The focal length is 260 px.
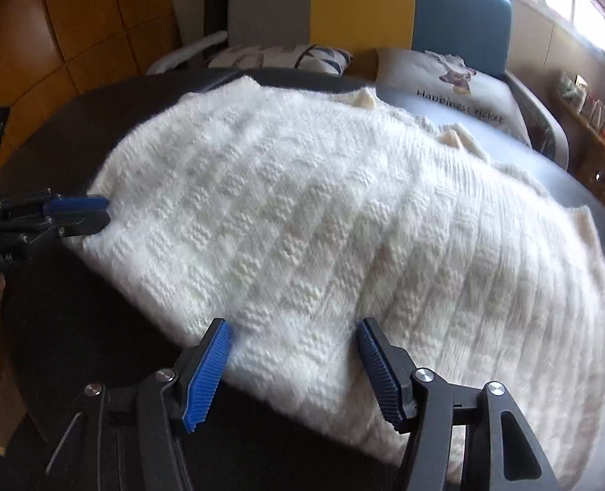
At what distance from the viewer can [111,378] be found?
11.8 centimetres

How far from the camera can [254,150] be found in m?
0.153

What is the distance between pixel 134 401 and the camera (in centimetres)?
5.8

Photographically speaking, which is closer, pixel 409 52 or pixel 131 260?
pixel 131 260

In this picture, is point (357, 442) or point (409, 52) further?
point (409, 52)

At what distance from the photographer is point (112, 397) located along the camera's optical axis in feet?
0.186

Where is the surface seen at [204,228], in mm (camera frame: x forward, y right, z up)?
(131, -51, 10)

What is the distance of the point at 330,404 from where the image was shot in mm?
91

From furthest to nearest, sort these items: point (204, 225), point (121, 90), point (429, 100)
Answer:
point (121, 90)
point (429, 100)
point (204, 225)

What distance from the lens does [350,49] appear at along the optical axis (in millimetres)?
764

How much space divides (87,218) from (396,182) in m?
0.195

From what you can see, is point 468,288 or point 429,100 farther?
point 429,100

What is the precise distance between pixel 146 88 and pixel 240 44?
0.699 metres

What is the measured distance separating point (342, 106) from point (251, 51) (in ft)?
2.523

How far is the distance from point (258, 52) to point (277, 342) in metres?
0.914

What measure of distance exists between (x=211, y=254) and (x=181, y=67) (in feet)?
3.216

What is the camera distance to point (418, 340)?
0.333ft

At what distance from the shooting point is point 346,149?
155mm

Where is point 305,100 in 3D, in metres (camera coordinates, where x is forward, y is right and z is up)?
(0.200, 0.004, 0.125)

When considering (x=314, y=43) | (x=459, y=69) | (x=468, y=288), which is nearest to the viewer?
(x=468, y=288)

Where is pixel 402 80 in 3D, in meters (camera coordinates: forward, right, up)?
(0.608, 0.292, 0.477)

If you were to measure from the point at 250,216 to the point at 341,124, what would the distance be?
102 millimetres

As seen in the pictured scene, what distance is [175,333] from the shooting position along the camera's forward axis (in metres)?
0.105
